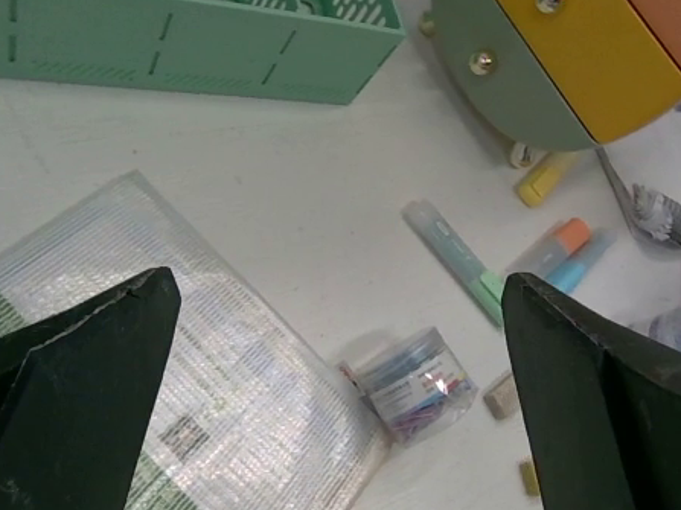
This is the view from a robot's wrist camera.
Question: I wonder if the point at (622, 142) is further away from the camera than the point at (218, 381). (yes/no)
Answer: yes

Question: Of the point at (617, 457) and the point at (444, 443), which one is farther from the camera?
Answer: Of the point at (444, 443) and the point at (617, 457), the more remote from the camera is the point at (444, 443).

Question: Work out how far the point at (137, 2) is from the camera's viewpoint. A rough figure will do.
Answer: In camera coordinates, the point at (137, 2) has a depth of 33 centimeters.

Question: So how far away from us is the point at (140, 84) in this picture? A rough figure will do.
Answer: The point at (140, 84) is at a depth of 40 centimeters.

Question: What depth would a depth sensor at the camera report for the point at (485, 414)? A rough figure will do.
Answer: Relative to the camera, the point at (485, 414) sits at a depth of 43 centimeters.

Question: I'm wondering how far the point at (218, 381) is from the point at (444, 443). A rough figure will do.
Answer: A straight line from the point at (444, 443) to the point at (218, 381) would be 16 centimeters long.

